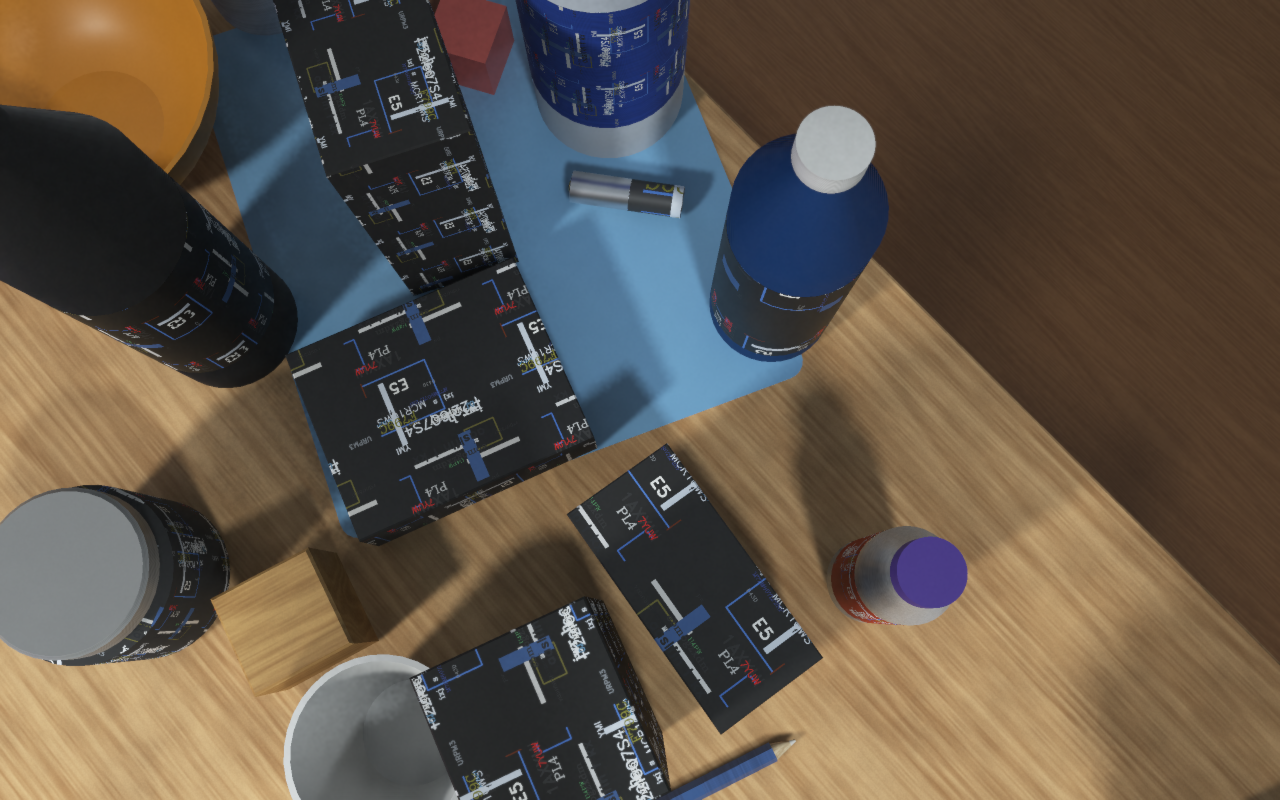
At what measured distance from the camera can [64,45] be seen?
628mm

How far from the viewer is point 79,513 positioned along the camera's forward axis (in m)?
0.489

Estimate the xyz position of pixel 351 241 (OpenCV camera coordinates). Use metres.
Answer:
(-0.168, -0.092, 0.615)

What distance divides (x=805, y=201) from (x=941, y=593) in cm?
17.4

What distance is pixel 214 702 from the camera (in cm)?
56.6

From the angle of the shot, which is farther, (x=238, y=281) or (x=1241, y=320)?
(x=1241, y=320)

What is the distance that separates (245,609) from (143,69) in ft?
1.099

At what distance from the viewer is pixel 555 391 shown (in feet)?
1.818

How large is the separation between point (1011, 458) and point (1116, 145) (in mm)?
895

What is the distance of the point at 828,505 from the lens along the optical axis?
0.585 m

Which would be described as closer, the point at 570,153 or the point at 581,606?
the point at 581,606

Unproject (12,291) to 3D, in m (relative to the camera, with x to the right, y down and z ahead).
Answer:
(-0.362, -0.063, 0.611)

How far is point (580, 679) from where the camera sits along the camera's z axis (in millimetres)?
385

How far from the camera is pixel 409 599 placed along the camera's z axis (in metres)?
0.576

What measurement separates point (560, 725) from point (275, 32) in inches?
18.38

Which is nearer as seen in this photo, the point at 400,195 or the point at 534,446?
the point at 400,195

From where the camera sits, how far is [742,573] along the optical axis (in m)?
0.502
